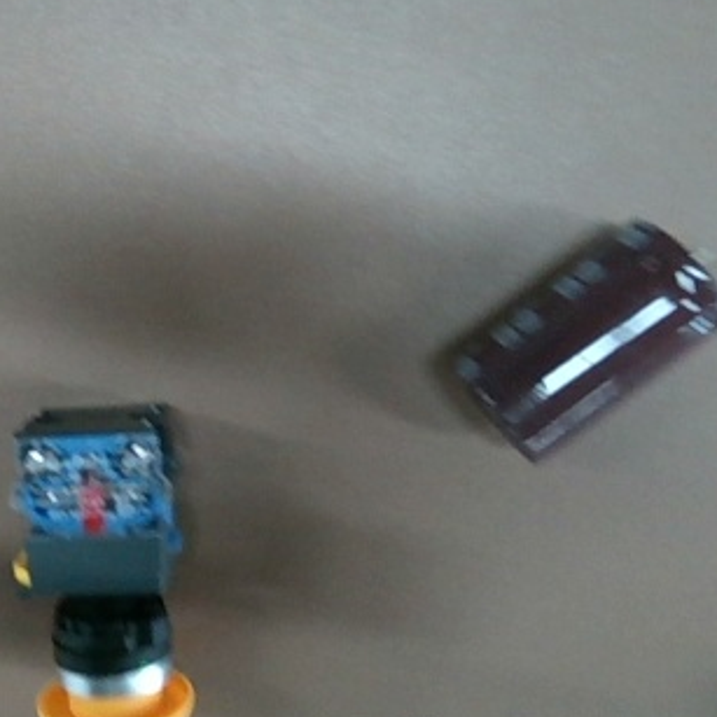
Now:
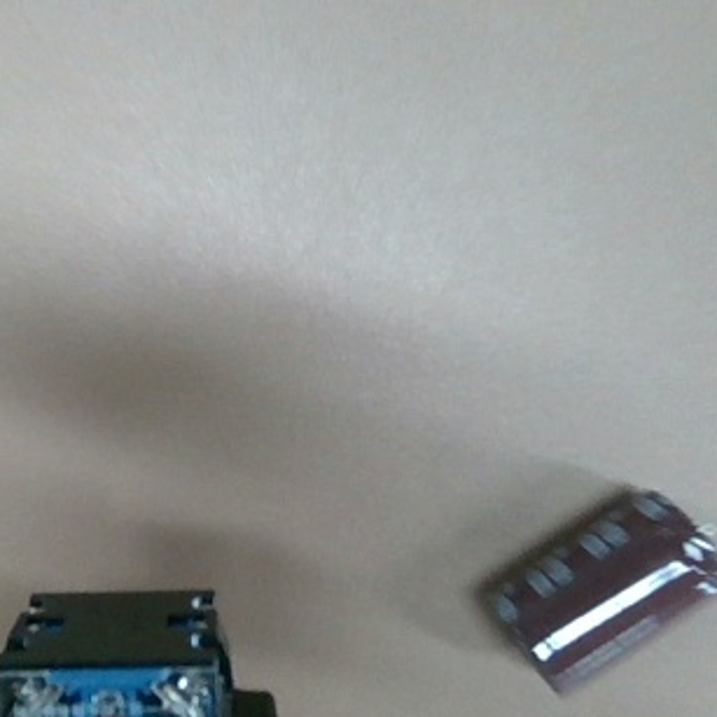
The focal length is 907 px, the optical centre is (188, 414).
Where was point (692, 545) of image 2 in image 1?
[683, 274]
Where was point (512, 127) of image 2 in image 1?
out of view
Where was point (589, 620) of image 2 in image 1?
[564, 373]
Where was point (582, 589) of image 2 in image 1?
[554, 338]
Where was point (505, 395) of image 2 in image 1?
[460, 127]
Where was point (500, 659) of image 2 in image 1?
[468, 434]
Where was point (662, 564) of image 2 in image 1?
[647, 300]
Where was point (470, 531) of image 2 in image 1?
[429, 291]
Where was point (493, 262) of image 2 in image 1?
out of view
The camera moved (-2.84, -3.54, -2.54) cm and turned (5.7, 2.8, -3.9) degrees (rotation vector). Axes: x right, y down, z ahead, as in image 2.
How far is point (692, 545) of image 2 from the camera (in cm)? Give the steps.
Match in image 1: (683, 274)
Lens distortion: small
With the camera's turn undone = (683, 274) rotated by (-5.7, -2.8, 3.9) degrees = (628, 399)
Shift in y = 399 - 545 = -146 px
Pixels from centre = 399 - 414 = -15 px
Depth = (focal length * move down - pixels from centre * move ahead) / shift = (907 * (-3.54) - (-15) * (-2.54)) / (-146) = (-3210.78 - 38.1) / (-146) = -3248.88 / (-146) = 22.3 cm
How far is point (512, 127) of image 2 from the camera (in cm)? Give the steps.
Match in image 1: out of view, so can't triangulate
Estimated depth: about 22.6 cm
